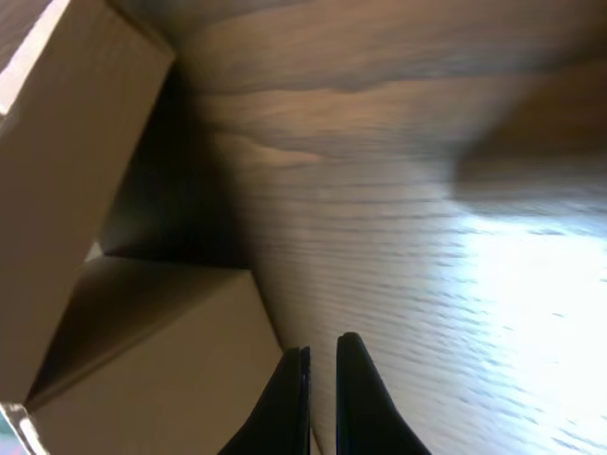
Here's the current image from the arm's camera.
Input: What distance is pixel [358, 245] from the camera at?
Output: around 14.4 centimetres
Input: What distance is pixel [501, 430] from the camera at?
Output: around 13.6 centimetres
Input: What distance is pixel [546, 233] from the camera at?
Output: around 10.1 centimetres
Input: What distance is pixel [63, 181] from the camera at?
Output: around 13.4 centimetres
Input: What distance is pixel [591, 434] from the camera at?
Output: around 11.5 centimetres
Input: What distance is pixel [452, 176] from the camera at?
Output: around 11.1 centimetres
